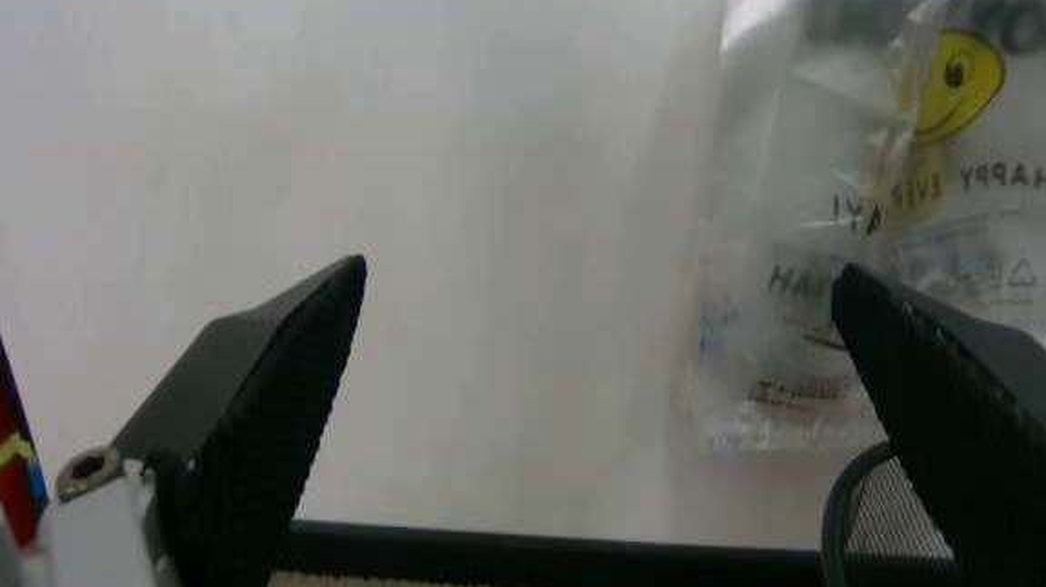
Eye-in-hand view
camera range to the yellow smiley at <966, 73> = 42.0 centimetres
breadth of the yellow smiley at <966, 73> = 4.7 centimetres
